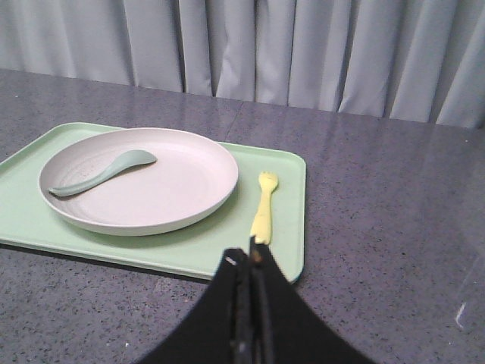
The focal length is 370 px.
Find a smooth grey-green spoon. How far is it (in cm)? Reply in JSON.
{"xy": [132, 158], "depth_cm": 48.7}
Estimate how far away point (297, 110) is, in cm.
75.8
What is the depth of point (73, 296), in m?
0.318
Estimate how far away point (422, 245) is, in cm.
41.2
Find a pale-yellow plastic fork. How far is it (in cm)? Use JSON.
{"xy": [268, 180], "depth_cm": 48.9}
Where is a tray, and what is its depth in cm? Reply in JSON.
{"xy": [189, 252], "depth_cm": 37.1}
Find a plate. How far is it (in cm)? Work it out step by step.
Position in the image: (167, 195)
Endpoints: (39, 181), (236, 181)
Apparent size = 236 - 39 = 197 px
Actual size ~ 21.8 cm
Distance from the camera = focal length * actual size / apparent size = 370 * 21.8 / 197 = 40.9 cm
